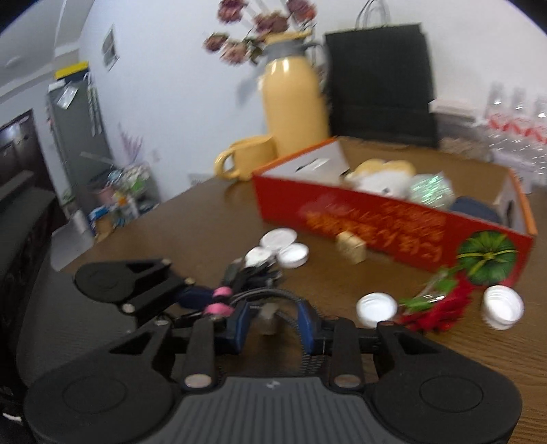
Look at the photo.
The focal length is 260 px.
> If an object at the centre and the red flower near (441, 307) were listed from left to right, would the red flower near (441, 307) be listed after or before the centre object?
after
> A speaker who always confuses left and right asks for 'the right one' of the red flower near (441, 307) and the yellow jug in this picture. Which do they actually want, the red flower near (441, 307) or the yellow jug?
the yellow jug
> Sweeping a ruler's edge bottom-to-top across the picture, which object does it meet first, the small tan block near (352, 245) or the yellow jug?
the small tan block
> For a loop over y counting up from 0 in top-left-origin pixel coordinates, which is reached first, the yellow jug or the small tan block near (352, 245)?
the yellow jug
